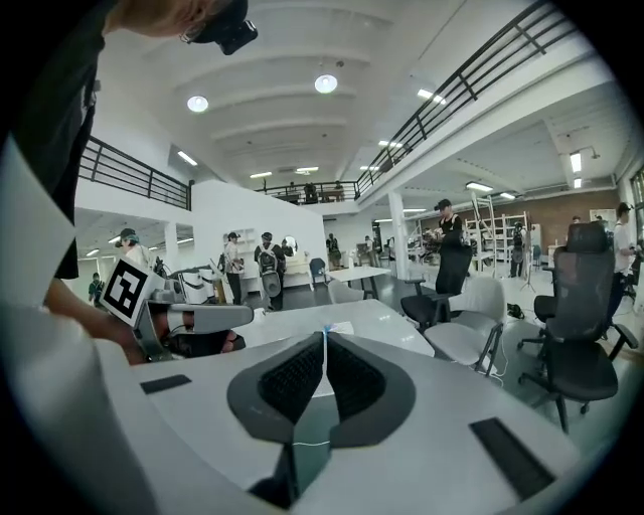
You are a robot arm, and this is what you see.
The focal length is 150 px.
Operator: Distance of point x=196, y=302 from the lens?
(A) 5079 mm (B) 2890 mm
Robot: (B)
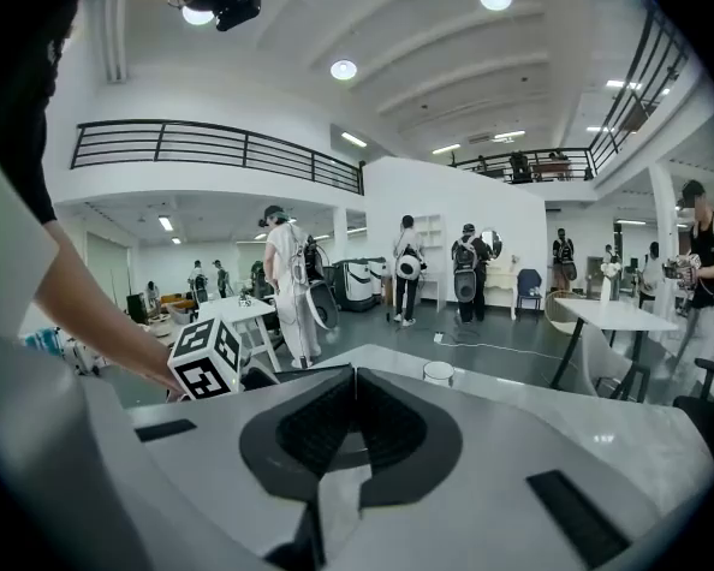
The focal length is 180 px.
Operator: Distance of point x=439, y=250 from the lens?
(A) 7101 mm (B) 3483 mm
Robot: (B)
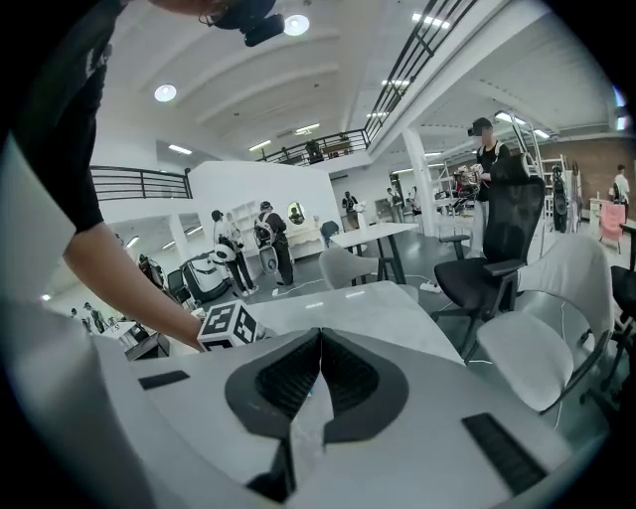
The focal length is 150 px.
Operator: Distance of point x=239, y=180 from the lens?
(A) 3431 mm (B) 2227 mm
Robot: (A)
